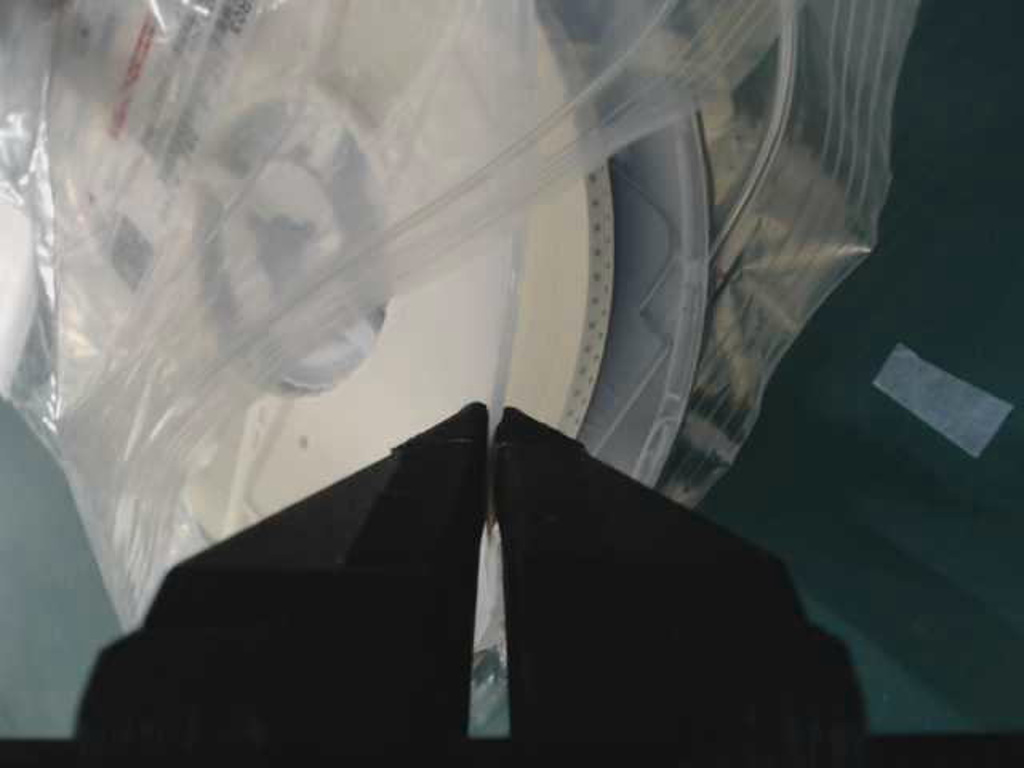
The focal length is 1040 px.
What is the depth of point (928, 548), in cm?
15.0
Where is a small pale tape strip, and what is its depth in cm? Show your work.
Pixel: (940, 400)
Edge pixels: (886, 360), (996, 433)
Apparent span = sqrt((996 - 886)^2 + (433 - 360)^2) = 132 px
True span ≈ 1.8 cm
Distance = focal length * true span / apparent span = 1040 * 1.8 / 132 = 14.2 cm
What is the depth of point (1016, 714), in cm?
14.6
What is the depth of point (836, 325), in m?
0.15
